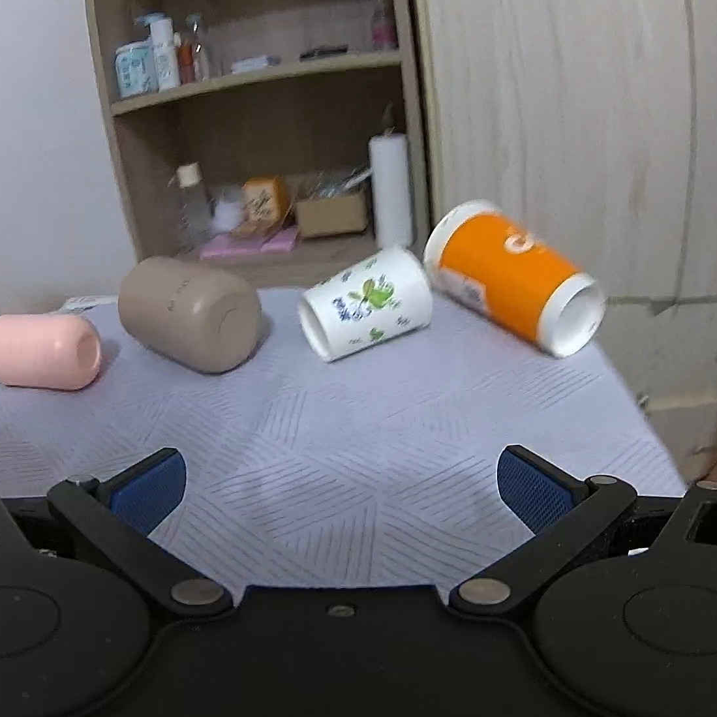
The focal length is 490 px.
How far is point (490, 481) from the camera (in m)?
0.235
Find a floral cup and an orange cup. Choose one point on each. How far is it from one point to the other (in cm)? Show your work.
Floral cup: pixel (366, 304), depth ≈ 32.7 cm
Orange cup: pixel (515, 273), depth ≈ 32.7 cm
Offset across the image ≈ 10.9 cm
Depth offset = 32.7 − 32.7 = 0.0 cm
Straight-line distance = √(offset across the image² + depth offset²) = √(10.9² + 0.0²) = 10.9 cm
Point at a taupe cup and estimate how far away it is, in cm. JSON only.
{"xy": [188, 314], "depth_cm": 31.5}
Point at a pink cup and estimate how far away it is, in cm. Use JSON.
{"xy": [43, 350], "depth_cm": 33.0}
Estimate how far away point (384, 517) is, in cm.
22.4
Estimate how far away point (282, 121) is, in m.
0.892
